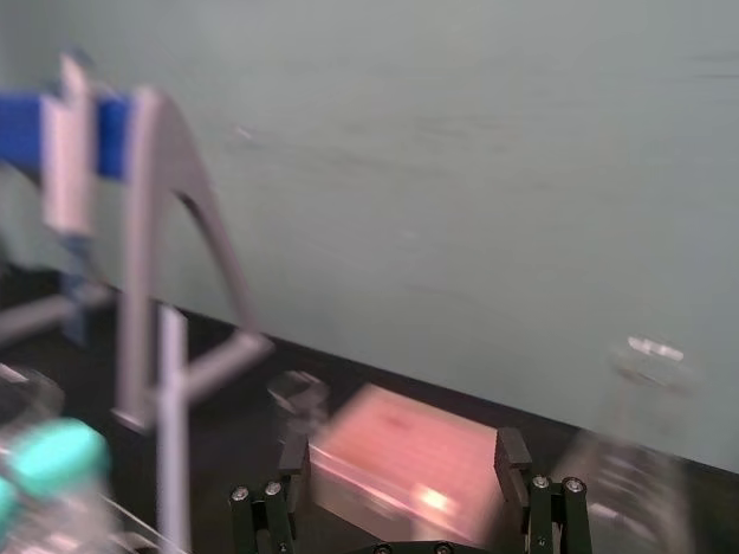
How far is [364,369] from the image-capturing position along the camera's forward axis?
488mm

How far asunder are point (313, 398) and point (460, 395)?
152mm

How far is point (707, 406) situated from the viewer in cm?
58.5

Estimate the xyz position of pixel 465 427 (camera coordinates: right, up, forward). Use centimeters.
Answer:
(6.8, -10.7, 32.6)

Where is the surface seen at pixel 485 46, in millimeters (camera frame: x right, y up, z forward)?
(143, 283, 571)

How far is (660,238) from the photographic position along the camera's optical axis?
54.7cm

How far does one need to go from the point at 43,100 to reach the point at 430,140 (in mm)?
445

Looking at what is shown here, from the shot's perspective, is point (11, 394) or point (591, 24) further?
point (591, 24)

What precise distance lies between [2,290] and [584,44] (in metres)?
0.841

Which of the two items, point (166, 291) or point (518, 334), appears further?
point (166, 291)

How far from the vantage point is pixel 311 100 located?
0.719 m

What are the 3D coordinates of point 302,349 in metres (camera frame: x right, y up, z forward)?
(-0.076, -0.082, 0.526)

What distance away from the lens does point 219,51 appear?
2.537ft

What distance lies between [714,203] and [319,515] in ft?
1.707

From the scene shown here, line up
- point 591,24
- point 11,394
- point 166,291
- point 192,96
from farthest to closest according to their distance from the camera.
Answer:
point 166,291 → point 192,96 → point 591,24 → point 11,394

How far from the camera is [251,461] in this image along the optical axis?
377 millimetres

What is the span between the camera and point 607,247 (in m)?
0.581

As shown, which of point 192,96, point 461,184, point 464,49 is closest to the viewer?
point 464,49

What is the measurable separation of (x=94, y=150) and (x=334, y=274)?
469 millimetres

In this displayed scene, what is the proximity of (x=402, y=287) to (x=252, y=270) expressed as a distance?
1.075ft

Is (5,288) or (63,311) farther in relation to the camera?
(5,288)

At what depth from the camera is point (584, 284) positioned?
0.611m

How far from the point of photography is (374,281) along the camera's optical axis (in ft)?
2.568
